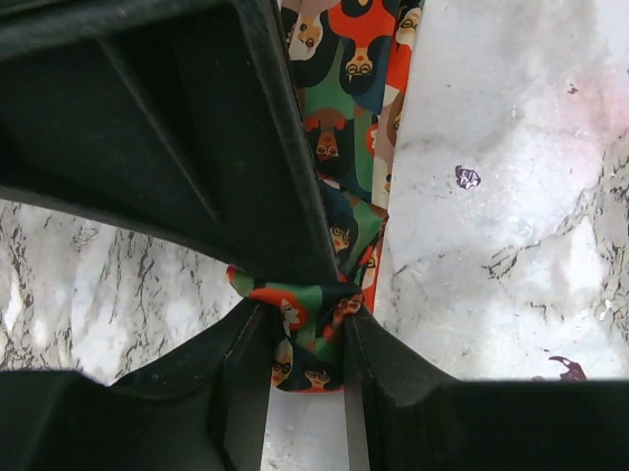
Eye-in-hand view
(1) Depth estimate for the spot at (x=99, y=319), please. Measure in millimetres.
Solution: 161
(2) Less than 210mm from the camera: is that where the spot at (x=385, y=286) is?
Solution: yep
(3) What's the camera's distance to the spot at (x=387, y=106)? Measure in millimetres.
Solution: 151
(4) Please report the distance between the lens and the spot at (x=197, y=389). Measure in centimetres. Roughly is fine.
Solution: 6
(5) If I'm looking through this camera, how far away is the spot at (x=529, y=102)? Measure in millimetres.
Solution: 156
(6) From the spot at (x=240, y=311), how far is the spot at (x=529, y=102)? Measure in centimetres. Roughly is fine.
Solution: 13
